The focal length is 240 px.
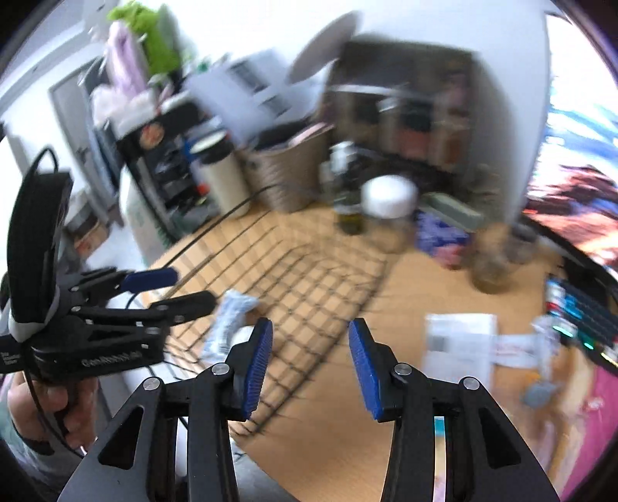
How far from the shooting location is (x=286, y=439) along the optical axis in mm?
212

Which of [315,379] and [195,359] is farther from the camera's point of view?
[195,359]

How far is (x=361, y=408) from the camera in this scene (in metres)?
0.23

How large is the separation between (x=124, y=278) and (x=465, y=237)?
0.39 meters

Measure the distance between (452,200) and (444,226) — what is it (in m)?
0.06

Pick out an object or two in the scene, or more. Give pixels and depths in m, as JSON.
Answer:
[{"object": "packet", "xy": [228, 320], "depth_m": 0.289}]

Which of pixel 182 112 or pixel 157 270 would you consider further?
pixel 182 112

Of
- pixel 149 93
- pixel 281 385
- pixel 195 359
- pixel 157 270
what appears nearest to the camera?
pixel 157 270

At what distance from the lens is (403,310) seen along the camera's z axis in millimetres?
300

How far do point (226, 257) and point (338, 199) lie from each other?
0.723 ft

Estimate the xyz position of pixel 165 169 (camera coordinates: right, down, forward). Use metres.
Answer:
(-0.556, -0.353, 0.761)

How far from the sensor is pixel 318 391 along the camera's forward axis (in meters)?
0.25

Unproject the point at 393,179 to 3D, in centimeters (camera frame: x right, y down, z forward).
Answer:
(12.6, -11.8, 31.8)

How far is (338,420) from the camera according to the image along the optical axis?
0.725 feet

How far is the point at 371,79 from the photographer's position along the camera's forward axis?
0.30 m

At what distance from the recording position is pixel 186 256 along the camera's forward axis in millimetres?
426

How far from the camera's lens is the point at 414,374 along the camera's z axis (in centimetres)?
7.0

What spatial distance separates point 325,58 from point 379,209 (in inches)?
11.66
